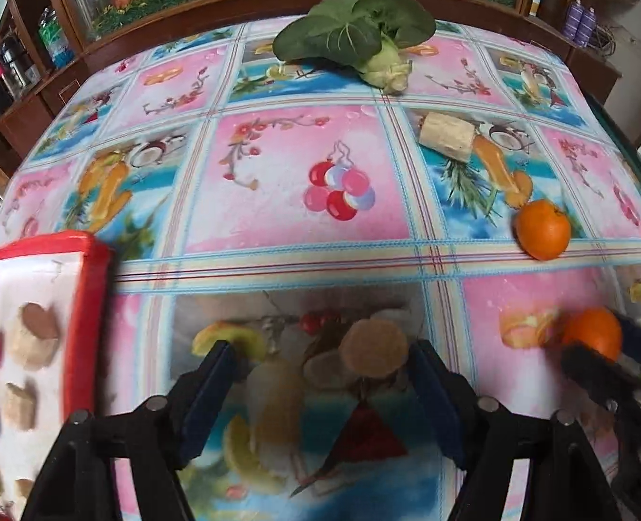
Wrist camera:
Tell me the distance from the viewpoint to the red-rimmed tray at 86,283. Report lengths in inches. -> 4.3 inches
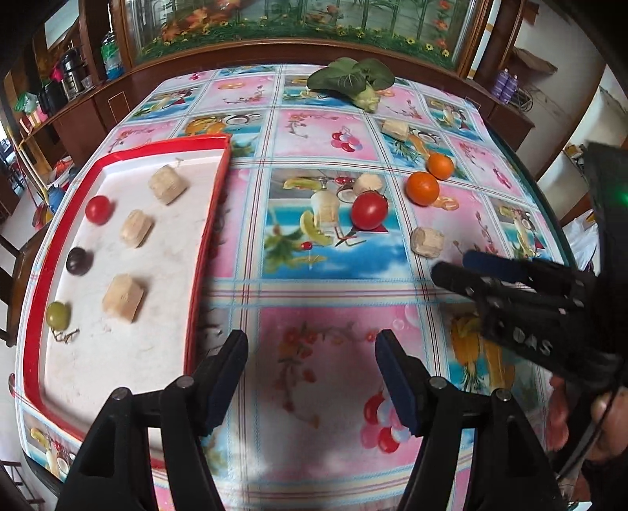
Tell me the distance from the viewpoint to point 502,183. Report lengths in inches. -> 11.0 inches
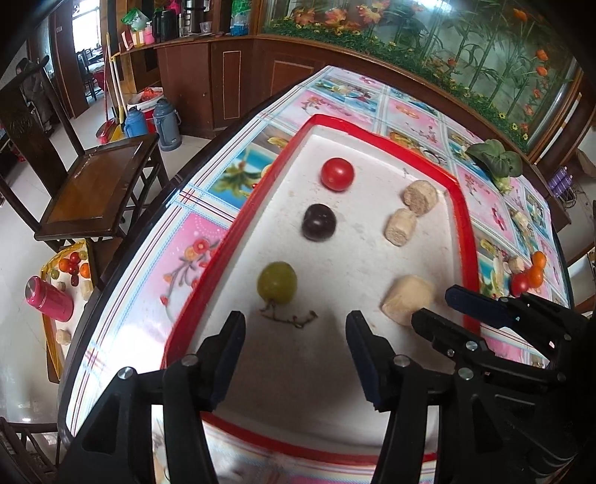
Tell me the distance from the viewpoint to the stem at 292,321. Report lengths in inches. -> 5.6 inches
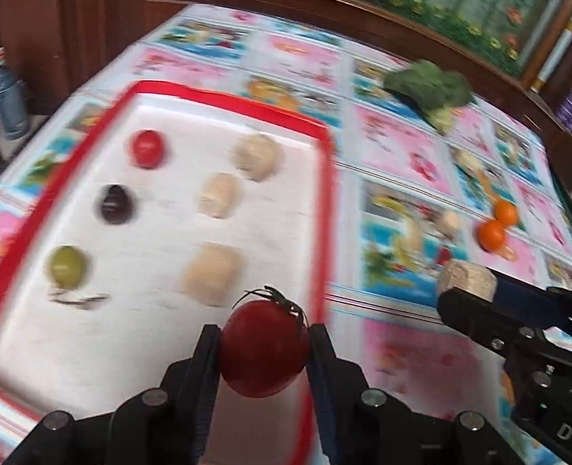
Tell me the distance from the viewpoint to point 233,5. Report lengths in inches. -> 40.8 inches
